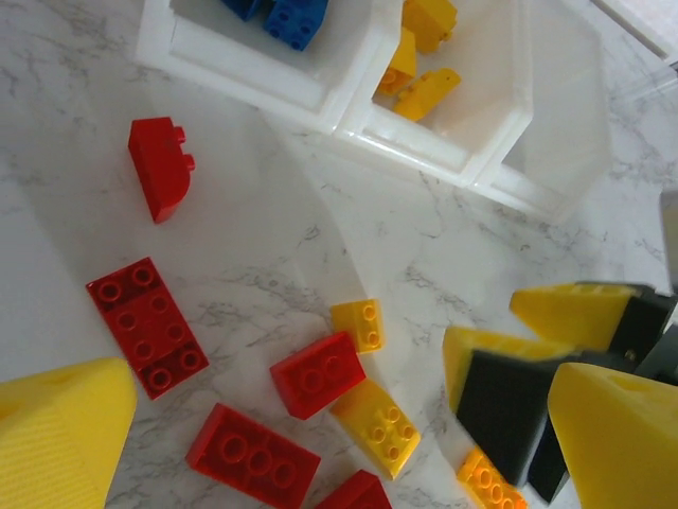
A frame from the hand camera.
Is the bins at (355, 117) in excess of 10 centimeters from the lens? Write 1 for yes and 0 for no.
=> 1
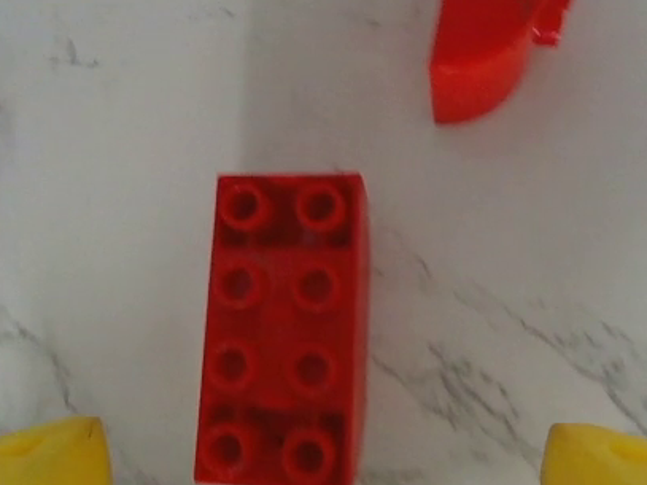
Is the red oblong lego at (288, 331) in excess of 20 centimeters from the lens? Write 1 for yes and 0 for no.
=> 0
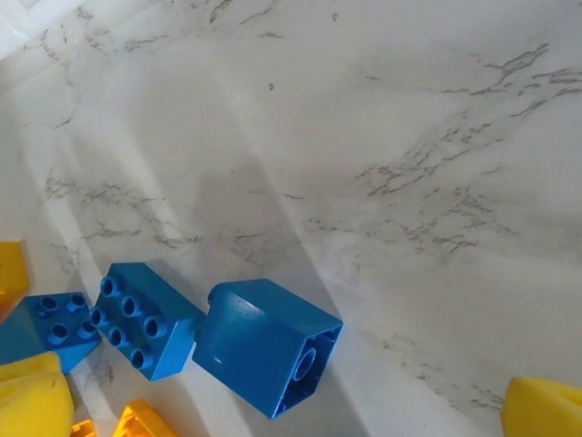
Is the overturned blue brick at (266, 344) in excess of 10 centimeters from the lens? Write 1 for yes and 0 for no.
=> 1
